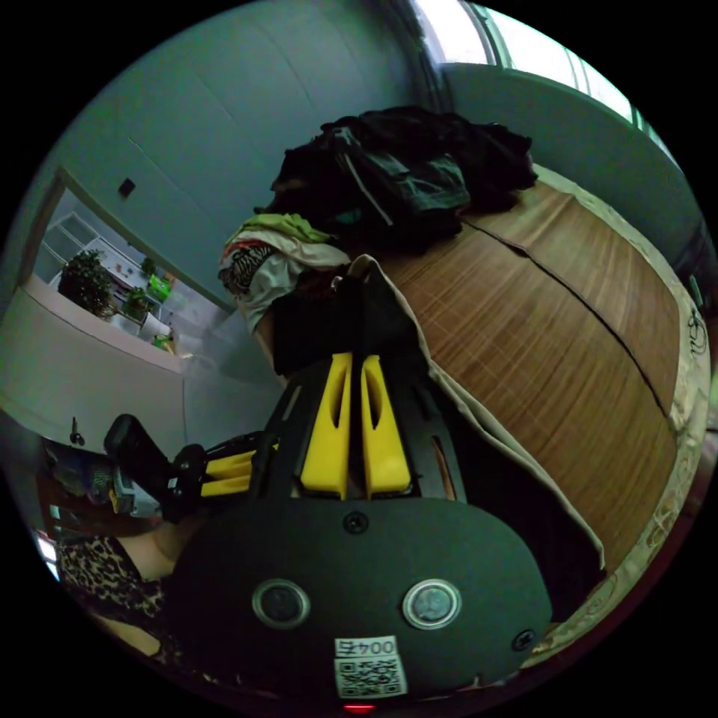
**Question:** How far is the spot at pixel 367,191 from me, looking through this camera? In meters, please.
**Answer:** 0.477 meters.

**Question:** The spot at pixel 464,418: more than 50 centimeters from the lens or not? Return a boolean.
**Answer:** False

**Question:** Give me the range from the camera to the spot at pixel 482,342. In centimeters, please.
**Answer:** 40.3 centimeters.

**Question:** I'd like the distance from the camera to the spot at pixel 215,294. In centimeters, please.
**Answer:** 140.0 centimeters.

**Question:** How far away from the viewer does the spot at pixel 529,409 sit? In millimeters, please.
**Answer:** 331 millimeters.

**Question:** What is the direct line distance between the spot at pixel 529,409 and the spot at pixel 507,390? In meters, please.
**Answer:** 0.062 meters.

